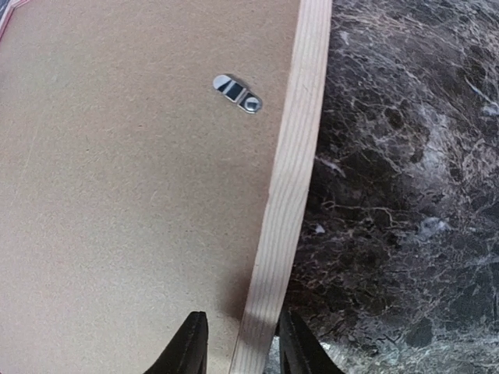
How far is the fingertip position from the board near <132, 195>?
=> My estimate: 7.5 cm.
